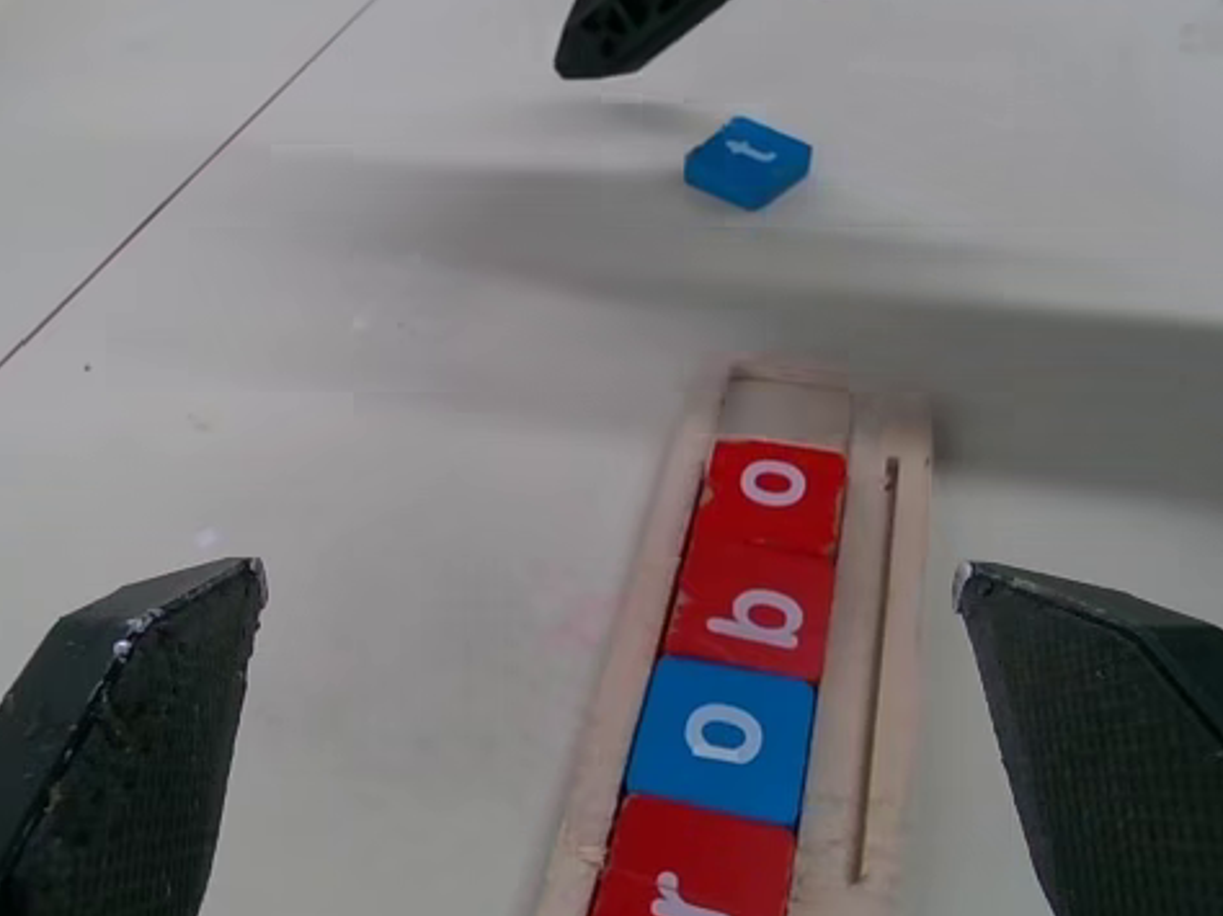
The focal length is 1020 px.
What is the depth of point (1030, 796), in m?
0.09
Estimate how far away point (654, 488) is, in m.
0.23
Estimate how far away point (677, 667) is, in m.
0.19
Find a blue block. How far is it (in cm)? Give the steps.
Position in the image: (721, 741)
Edges: (641, 720), (805, 757)
Span in the image = sqrt((805 - 641)^2 + (757 - 720)^2) = 168 px
True span: about 3.0 cm
Distance from the camera = focal length * true span / span in the image = 1020 * 3.0 / 168 = 18.2 cm
